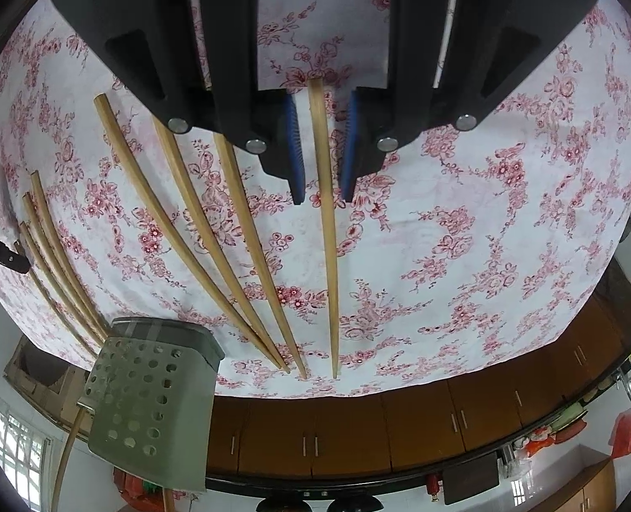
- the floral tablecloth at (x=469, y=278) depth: 172 mm
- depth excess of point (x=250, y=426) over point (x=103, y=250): 960 mm
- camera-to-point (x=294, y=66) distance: 91 mm
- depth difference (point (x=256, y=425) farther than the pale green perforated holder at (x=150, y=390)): 973 mm
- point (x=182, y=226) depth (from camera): 143 mm
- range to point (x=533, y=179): 117 mm
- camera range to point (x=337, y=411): 1147 mm
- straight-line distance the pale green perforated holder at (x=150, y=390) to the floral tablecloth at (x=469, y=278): 262 mm
